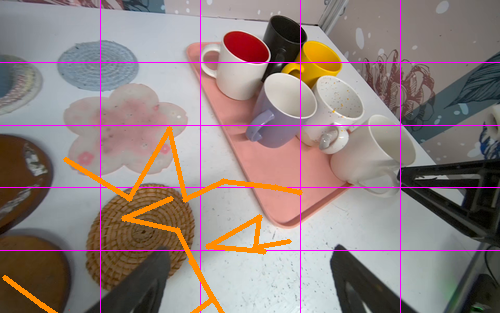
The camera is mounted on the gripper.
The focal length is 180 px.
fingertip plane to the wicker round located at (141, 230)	82 mm
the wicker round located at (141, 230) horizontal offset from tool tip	left 121 mm
